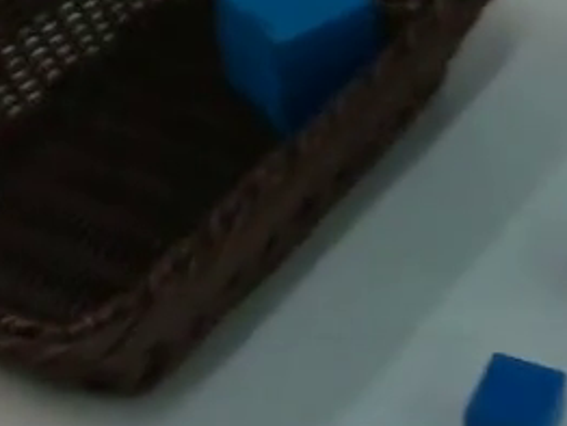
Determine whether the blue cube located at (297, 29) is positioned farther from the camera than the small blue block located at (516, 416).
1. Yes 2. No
1. Yes

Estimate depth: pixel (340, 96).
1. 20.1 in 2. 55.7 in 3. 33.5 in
1. 20.1 in

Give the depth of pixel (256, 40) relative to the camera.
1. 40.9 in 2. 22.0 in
2. 22.0 in

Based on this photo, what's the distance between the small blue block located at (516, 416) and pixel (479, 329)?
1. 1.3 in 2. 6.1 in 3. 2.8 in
3. 2.8 in

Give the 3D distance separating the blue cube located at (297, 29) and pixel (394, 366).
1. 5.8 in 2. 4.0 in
1. 5.8 in

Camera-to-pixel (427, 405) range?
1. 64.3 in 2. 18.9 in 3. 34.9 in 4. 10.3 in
2. 18.9 in

